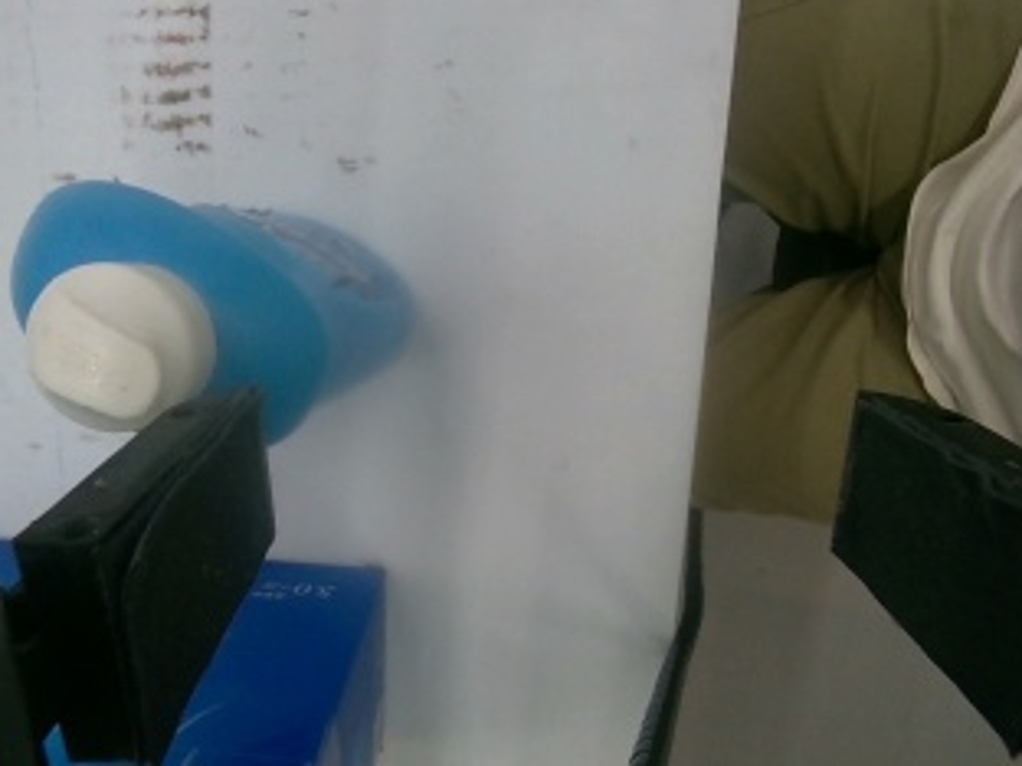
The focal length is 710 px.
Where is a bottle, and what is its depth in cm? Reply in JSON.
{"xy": [185, 299], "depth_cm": 13.9}
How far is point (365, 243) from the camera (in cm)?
31.8
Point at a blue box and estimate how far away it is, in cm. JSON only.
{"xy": [286, 698], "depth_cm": 24.4}
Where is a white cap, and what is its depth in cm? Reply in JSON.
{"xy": [122, 338], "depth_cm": 12.7}
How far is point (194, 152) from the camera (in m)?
0.312
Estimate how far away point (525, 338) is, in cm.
32.4
